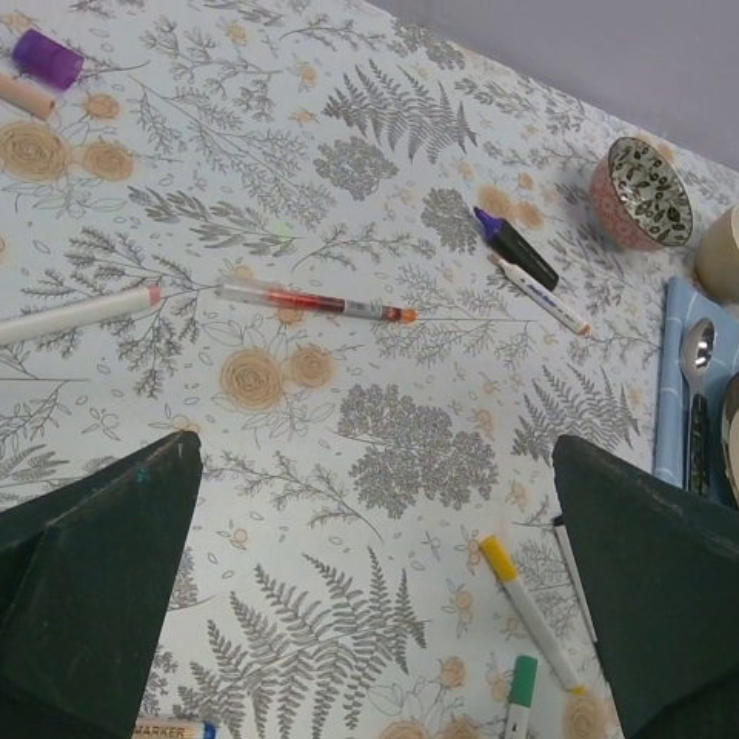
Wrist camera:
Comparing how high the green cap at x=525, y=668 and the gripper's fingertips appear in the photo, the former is lower.
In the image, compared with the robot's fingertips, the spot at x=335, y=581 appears lower.
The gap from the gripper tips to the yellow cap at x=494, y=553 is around 292 mm.
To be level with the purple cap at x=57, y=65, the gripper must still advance 283 mm.
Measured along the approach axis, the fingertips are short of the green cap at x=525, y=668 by 23 mm.
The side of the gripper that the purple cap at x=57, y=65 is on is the left.
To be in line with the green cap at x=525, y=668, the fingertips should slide 96 mm right.
